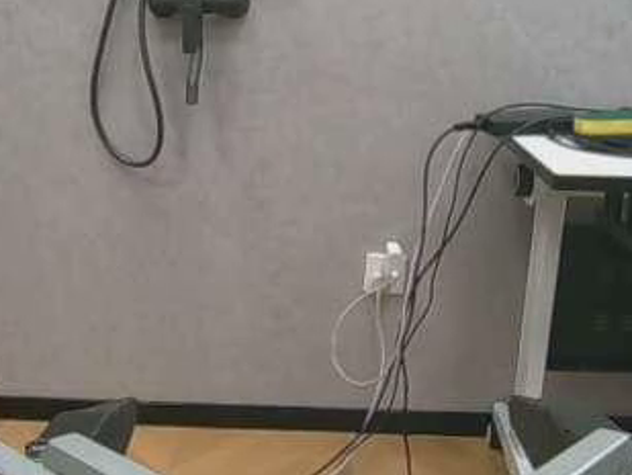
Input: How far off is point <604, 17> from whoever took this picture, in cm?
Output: Point <604, 17> sits about 153.4 centimetres away.
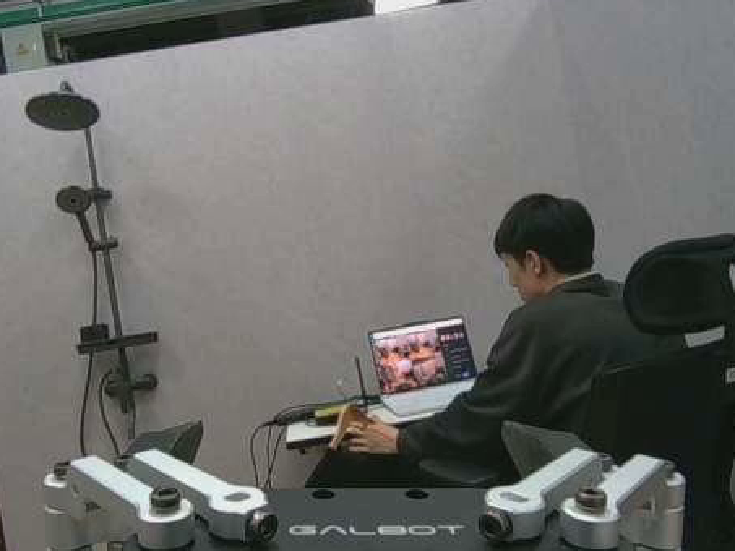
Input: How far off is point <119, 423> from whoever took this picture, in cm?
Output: Point <119, 423> sits about 222.7 centimetres away.
